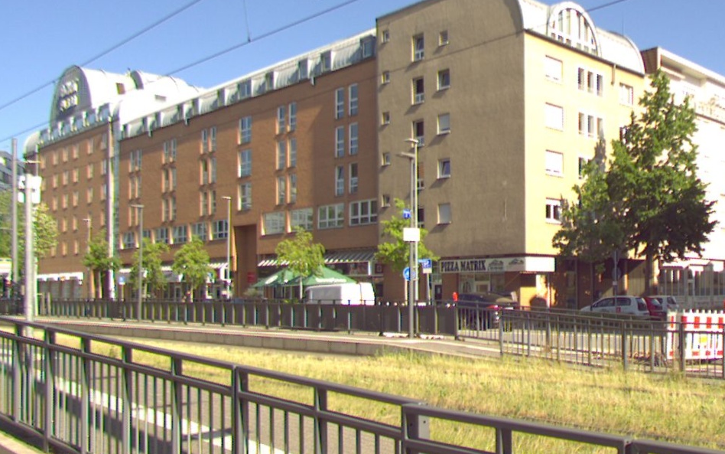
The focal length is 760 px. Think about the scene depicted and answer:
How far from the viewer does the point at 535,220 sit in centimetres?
4257

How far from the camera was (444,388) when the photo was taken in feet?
35.3

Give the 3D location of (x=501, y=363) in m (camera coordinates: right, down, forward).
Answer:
(2.58, 2.47, 13.92)

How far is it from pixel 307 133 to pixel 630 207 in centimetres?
2679

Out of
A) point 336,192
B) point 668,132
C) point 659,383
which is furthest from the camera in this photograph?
point 336,192

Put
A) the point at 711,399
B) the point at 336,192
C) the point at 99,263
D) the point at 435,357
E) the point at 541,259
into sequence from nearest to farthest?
the point at 711,399
the point at 435,357
the point at 541,259
the point at 336,192
the point at 99,263

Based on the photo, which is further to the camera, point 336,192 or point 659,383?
point 336,192

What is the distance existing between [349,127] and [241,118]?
14.9 metres

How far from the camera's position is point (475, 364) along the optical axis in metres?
14.4

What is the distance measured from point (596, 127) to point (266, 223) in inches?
1164

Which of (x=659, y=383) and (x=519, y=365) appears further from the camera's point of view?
(x=519, y=365)

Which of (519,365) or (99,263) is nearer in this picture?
(519,365)

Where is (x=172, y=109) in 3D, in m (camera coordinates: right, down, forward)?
(-18.12, -11.10, 80.15)

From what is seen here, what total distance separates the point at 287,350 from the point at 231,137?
51.6m

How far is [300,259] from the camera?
1923 inches

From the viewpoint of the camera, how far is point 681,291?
5592 centimetres

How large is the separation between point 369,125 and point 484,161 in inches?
484

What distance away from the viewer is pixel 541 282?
45.2m

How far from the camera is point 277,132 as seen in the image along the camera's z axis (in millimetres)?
64075

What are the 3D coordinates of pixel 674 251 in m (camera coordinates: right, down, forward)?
(19.27, 1.40, 44.93)

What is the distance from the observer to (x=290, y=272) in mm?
49518

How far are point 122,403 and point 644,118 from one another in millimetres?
41052

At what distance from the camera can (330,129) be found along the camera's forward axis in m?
58.1
